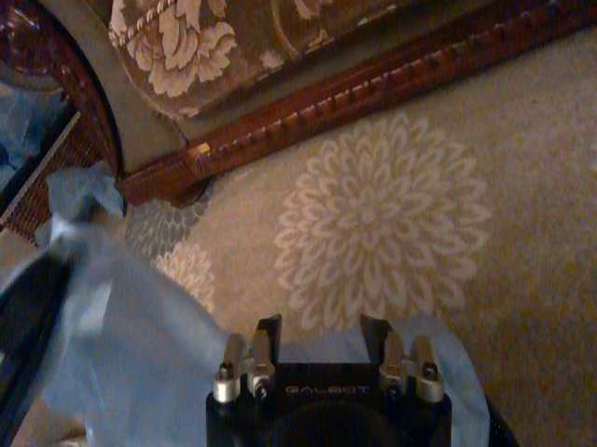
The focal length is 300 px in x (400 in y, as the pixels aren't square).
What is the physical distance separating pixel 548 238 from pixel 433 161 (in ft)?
0.721

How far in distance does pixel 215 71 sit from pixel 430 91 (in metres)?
0.469

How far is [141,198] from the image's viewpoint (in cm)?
85.4

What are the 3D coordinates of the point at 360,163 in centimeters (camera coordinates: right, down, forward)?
(13.6, -11.7, 70.7)

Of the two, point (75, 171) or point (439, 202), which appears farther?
point (75, 171)

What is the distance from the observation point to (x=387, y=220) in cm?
61.8

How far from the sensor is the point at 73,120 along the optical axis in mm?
1119

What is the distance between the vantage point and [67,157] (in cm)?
108.6

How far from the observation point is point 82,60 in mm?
601

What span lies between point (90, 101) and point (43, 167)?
1.951 ft

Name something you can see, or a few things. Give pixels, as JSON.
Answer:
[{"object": "wrinkled garbage bag", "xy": [140, 345]}]

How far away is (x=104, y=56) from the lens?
1.956 feet

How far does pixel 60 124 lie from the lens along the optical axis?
1.118 meters

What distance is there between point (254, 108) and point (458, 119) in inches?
17.24

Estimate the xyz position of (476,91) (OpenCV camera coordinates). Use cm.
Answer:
(36.5, -21.9, 63.2)

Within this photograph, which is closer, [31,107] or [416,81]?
[416,81]

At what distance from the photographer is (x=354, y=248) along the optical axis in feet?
2.063

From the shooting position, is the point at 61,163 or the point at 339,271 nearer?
the point at 339,271
